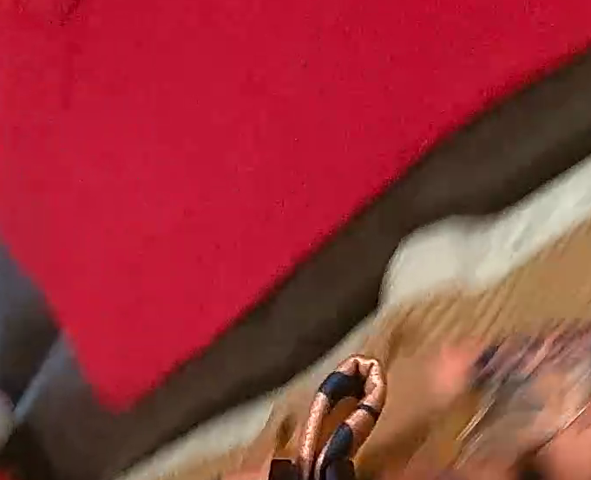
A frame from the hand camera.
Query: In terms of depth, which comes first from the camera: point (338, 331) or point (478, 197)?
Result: point (478, 197)
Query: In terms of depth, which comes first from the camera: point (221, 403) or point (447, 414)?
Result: point (447, 414)
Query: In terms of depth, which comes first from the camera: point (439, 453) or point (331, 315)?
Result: point (439, 453)
